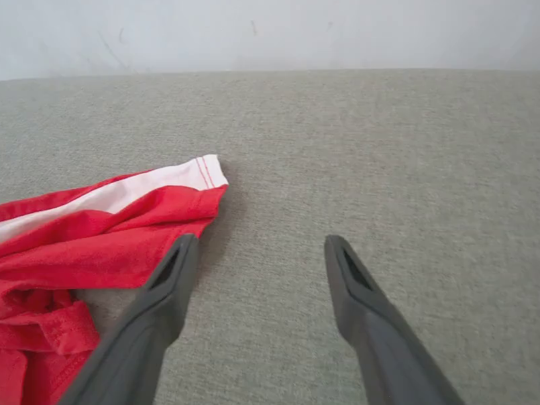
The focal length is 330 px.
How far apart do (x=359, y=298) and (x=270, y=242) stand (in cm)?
13.3

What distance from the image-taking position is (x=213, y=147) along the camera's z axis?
0.929 ft

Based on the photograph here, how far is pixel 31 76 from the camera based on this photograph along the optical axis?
2.121 ft

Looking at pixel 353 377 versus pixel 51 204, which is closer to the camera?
pixel 353 377

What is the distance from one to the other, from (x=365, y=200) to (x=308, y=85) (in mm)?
166

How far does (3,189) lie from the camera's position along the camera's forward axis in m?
0.286

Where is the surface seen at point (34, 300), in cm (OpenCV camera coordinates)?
(-13.9, 5.8, 19.0)

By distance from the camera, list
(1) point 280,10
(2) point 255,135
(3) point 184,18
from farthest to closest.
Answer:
(3) point 184,18 → (1) point 280,10 → (2) point 255,135

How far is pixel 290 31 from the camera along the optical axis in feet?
1.494

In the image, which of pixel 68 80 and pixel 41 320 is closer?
pixel 41 320

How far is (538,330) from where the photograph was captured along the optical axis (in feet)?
0.546

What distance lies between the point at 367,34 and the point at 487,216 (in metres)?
0.321

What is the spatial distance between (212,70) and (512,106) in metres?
0.416

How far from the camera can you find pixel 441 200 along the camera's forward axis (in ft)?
0.721

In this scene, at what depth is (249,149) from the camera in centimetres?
27.5

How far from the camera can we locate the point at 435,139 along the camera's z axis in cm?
25.8

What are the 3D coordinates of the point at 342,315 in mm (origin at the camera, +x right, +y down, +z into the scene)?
(19, 30, 88)

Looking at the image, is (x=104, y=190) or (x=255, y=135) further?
(x=255, y=135)

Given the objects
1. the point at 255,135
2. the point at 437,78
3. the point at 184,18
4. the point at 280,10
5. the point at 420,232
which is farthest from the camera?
the point at 184,18

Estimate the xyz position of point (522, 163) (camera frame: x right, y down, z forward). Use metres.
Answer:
(0.177, -0.028, 0.232)

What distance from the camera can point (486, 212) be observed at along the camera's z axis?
0.690 ft

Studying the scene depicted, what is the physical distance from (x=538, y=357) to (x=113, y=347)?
194 millimetres

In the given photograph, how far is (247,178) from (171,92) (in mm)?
177
